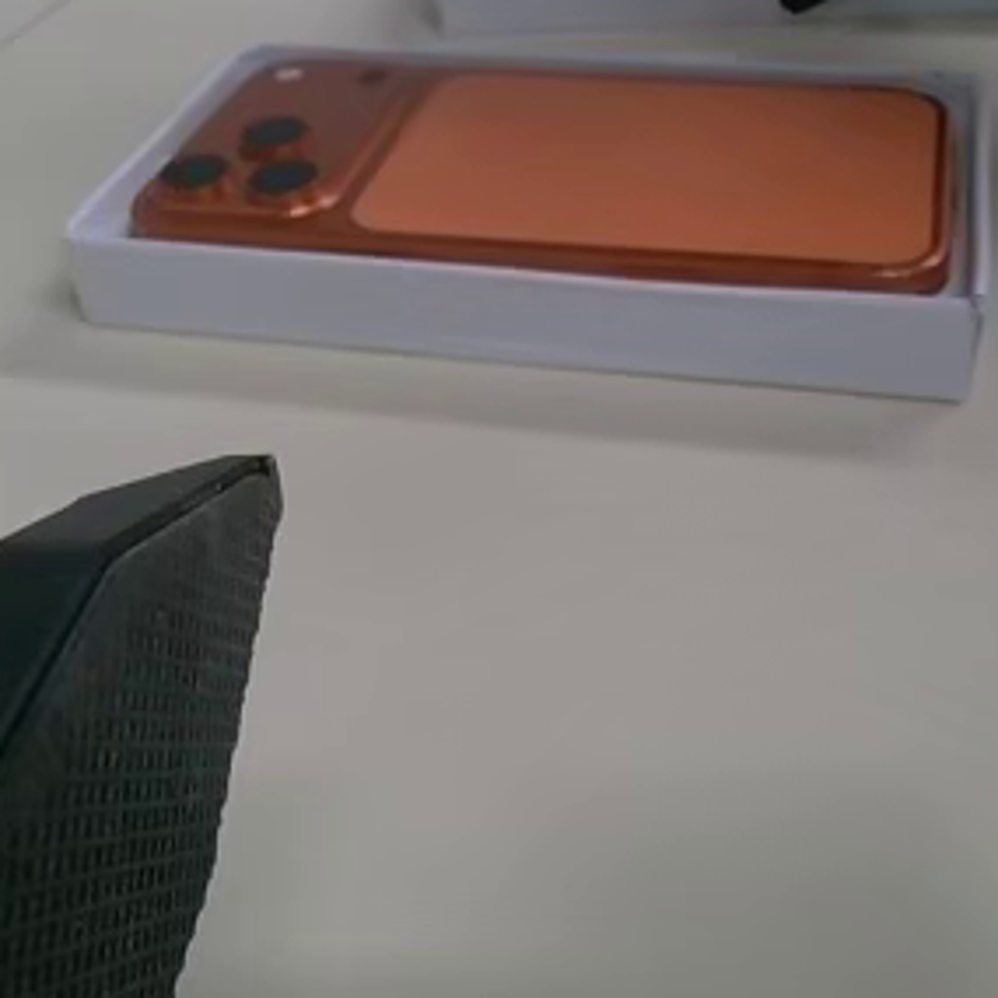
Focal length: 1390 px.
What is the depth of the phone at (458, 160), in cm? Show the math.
Real size ≈ 15.7 cm
Edge pixels: (188, 142), (956, 194)
Size in pixels = sqrt((956 - 188)^2 + (194 - 142)^2) = 770 px
Distance = focal length * real size / size in pixels = 1390 * 15.7 / 770 = 28.3 cm
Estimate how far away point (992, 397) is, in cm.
24.3
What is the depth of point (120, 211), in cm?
28.3
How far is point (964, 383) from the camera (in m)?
0.239
